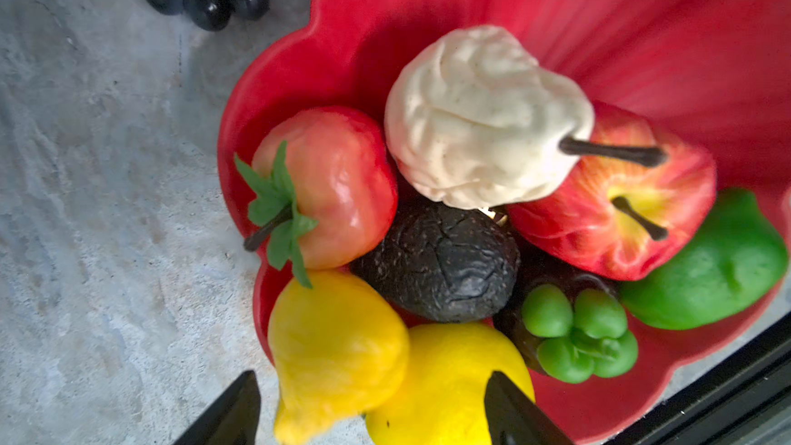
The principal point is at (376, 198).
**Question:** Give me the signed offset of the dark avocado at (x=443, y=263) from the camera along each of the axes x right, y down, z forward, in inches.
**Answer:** (1.2, 0.9, 5.1)

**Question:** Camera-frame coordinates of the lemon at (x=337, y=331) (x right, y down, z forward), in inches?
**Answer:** (-0.5, 1.6, 4.2)

